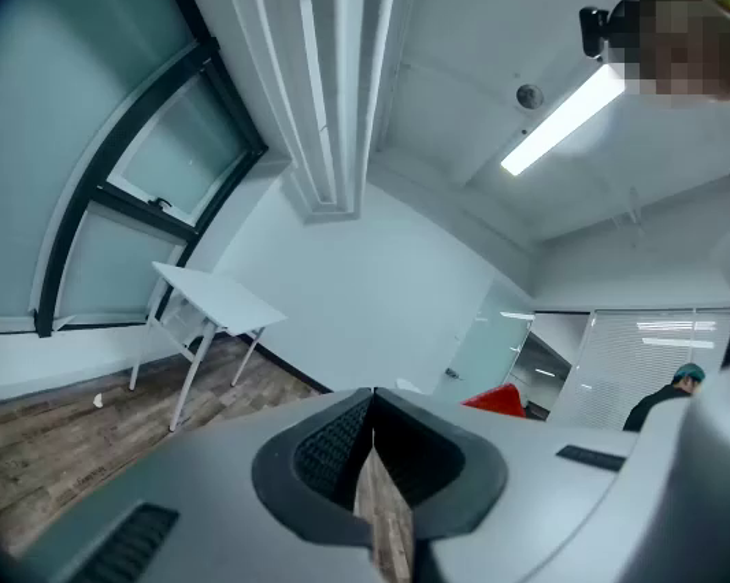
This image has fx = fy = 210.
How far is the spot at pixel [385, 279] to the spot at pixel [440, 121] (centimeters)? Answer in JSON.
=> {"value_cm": 194.2}
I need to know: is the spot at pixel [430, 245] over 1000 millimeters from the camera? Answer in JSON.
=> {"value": true}
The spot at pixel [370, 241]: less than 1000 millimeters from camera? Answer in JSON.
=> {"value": false}
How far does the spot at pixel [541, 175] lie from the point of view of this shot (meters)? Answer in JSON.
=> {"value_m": 1.731}
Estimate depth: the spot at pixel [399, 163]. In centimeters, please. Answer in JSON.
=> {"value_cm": 255.4}
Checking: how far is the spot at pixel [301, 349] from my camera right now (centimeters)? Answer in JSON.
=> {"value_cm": 225.9}
